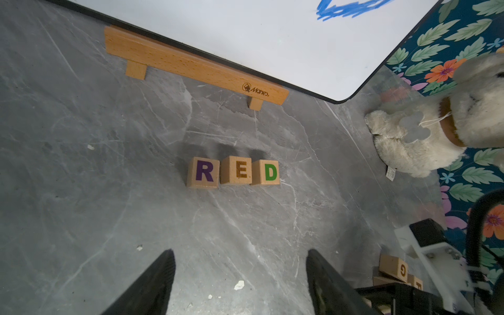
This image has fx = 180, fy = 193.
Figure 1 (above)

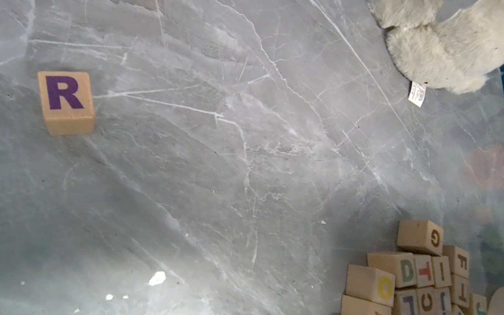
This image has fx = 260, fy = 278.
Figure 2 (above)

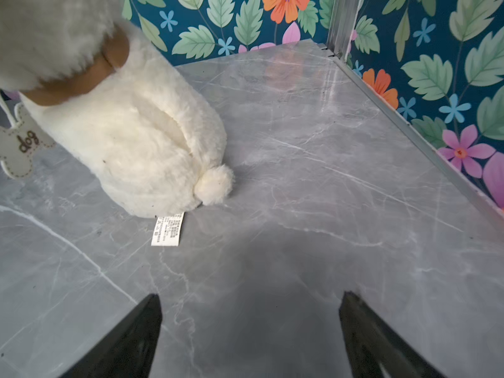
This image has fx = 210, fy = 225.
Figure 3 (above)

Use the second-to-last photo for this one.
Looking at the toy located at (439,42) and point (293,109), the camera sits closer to point (293,109).
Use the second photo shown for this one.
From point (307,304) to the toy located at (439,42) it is 12.7 inches.
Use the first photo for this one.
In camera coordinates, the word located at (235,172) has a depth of 8.0 inches.
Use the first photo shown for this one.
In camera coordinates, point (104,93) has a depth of 7.3 inches.
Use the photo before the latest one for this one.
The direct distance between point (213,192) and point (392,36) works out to 12.7 inches.
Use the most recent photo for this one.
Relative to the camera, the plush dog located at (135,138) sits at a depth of 5.1 inches.
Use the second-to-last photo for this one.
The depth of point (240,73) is 10.3 inches.
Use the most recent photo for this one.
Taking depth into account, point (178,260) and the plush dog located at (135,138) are 3.9 inches apart.
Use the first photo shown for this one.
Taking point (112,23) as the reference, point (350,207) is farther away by 6.7 inches.
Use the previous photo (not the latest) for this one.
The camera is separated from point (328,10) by 14.0 inches.
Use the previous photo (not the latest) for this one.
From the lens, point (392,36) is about 15.7 inches away.
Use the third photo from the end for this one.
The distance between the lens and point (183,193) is 7.9 inches.
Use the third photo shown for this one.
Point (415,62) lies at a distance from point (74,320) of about 18.5 inches.
